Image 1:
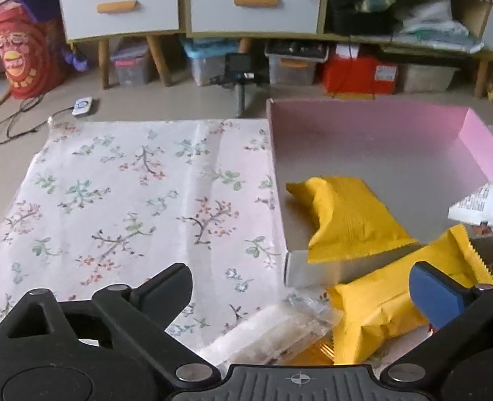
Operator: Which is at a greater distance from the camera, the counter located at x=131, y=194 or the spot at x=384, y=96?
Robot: The spot at x=384, y=96 is the farther one.
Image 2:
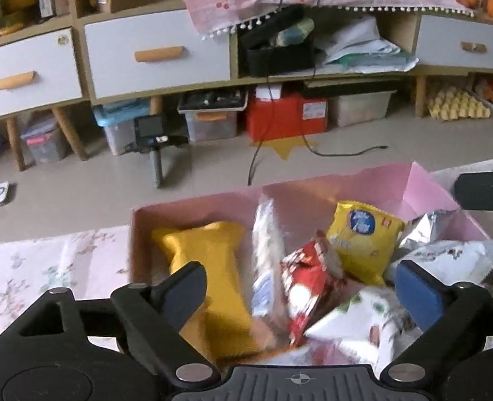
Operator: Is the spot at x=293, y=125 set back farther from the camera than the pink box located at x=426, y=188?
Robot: yes
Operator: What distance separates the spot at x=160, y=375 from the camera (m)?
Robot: Approximately 0.066 metres.
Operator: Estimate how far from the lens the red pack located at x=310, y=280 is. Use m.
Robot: Estimated at 0.191 metres.
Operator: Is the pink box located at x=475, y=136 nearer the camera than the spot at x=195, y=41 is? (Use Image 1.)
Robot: yes
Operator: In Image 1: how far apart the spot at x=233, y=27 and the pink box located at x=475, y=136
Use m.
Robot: My estimate is 0.762 metres.
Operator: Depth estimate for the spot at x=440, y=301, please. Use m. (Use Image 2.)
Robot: Roughly 0.091 metres from the viewpoint.
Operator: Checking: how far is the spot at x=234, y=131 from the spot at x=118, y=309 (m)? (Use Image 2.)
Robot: Estimated: 0.974 metres.
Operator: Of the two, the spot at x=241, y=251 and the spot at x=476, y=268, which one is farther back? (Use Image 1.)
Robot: The spot at x=241, y=251.
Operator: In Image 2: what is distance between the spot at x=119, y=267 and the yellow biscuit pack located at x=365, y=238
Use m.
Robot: 0.196 metres or so.
